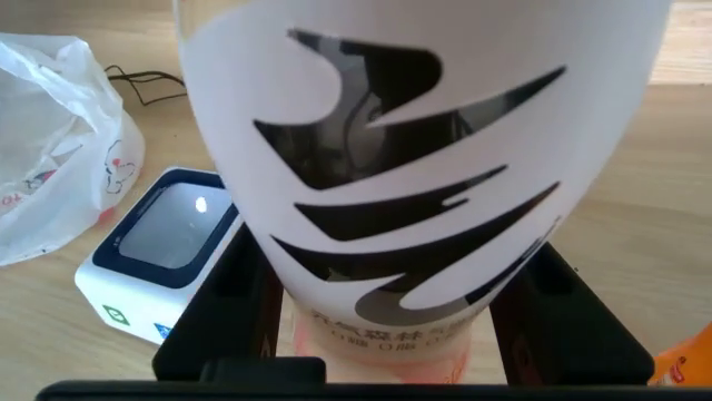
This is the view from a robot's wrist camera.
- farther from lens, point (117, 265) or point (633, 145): point (633, 145)
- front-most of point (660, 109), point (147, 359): point (147, 359)
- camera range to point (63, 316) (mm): 278
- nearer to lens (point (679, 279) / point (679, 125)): point (679, 279)
